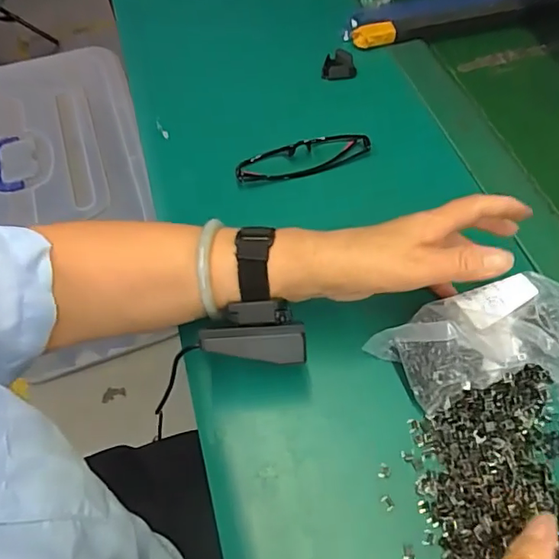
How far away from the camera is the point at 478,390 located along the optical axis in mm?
350

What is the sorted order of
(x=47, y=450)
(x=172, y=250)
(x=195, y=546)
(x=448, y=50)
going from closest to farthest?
1. (x=47, y=450)
2. (x=172, y=250)
3. (x=195, y=546)
4. (x=448, y=50)

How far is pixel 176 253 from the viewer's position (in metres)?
0.332

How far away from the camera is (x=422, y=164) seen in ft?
2.500

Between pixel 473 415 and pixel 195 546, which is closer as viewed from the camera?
pixel 473 415

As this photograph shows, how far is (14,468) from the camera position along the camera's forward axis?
259 millimetres

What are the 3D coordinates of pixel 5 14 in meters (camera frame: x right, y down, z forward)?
(-0.976, -0.958, 1.877)

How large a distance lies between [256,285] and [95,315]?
108mm

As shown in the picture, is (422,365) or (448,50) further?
(448,50)

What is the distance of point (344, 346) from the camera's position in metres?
0.390

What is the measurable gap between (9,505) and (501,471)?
0.279m

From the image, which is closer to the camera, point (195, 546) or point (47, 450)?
point (47, 450)

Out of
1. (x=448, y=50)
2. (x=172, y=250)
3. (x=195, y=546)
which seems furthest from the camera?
(x=448, y=50)

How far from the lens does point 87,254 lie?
33.3 centimetres

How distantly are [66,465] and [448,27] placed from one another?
2.011ft

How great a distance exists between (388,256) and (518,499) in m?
0.173

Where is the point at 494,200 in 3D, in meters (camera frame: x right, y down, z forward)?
(0.151, -0.055, 0.336)

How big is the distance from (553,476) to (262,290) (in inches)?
9.28

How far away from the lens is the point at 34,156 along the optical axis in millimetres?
1037

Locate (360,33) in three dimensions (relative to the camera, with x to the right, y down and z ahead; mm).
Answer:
(100, -296, 587)

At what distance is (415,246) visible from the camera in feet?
1.025

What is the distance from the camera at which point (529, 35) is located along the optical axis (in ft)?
2.060

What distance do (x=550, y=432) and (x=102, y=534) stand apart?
30.1 centimetres
